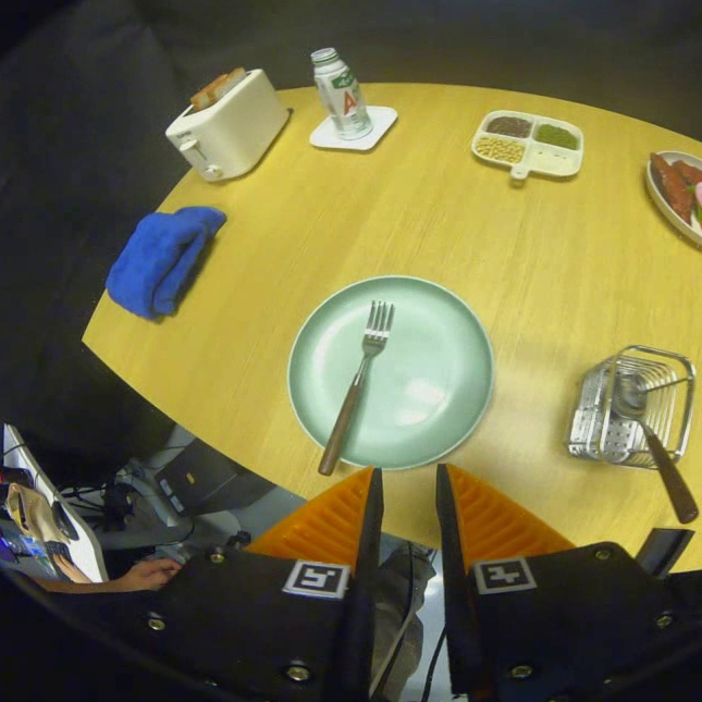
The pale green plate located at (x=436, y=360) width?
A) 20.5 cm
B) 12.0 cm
A
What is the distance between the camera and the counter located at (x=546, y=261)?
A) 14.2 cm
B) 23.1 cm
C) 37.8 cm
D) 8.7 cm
C
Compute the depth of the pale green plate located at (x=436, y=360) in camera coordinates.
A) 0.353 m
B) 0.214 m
A
